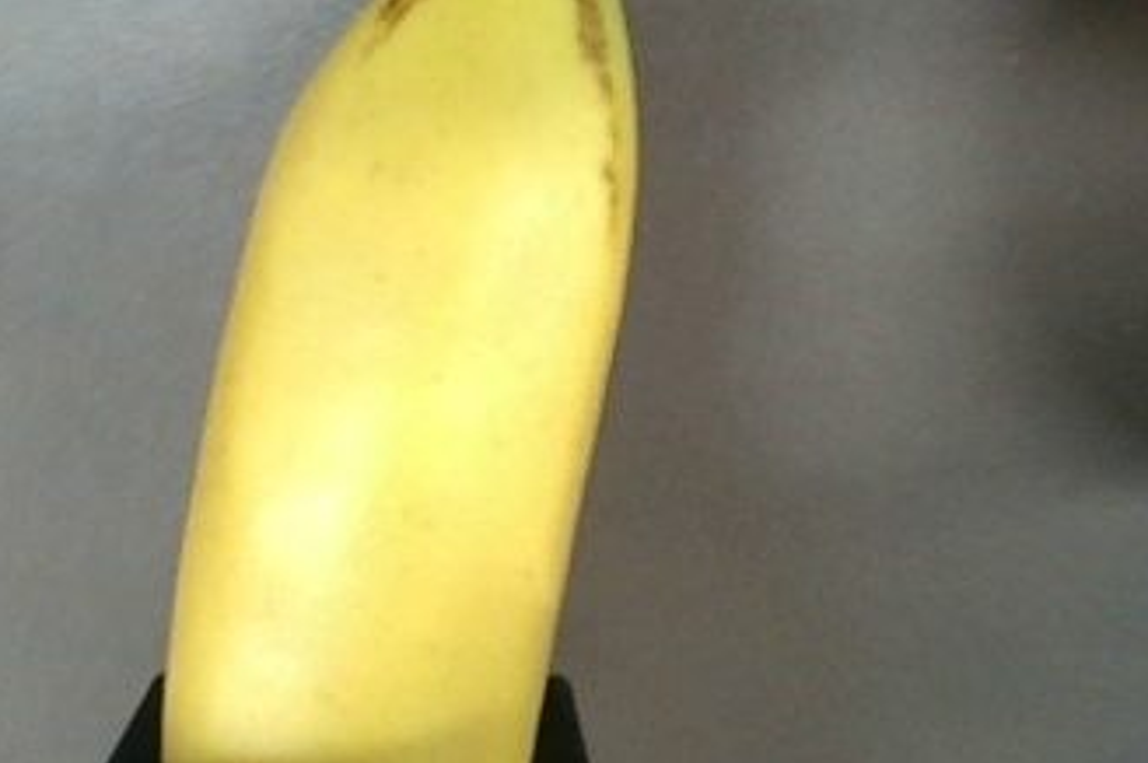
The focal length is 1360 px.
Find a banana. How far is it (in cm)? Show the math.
Position in the image: (411, 376)
Edges: (200, 468), (572, 537)
Size in the image = sqrt((572 - 200)^2 + (537 - 468)^2) = 378 px
Real size: about 3.3 cm
Depth = focal length * real size / size in the image = 1360 * 3.3 / 378 = 11.9 cm
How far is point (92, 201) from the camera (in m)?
0.179
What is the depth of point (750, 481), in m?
0.175
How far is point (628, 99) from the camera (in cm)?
11.6
